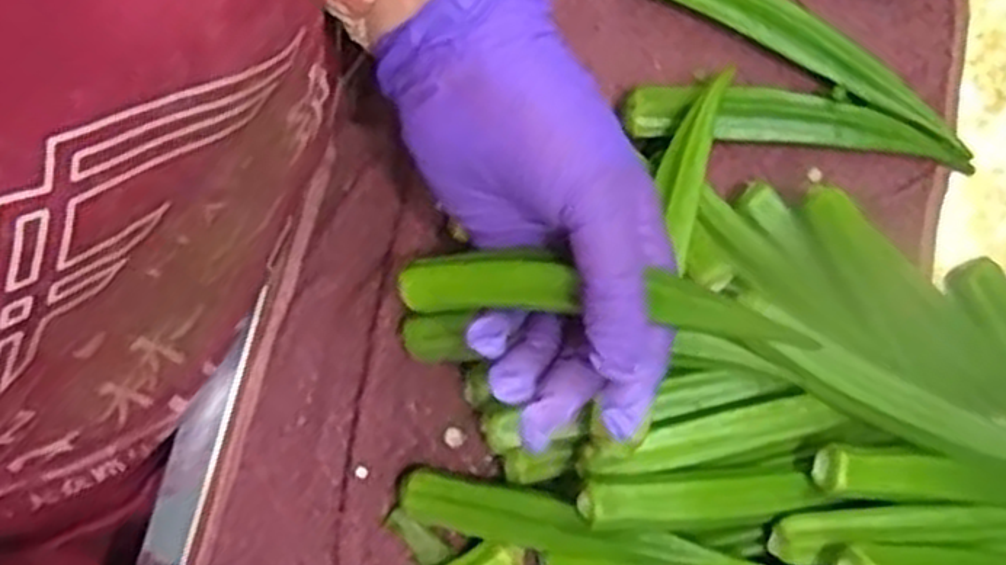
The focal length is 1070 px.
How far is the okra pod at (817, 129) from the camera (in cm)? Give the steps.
Endpoints: (624, 124), (968, 160)
Physical size: about 15.2 cm
Apparent size = sqrt((968 - 624)^2 + (160 - 124)^2) = 346 px
Depth = focal length * physical size / apparent size = 1070 * 15.2 / 346 = 47.0 cm
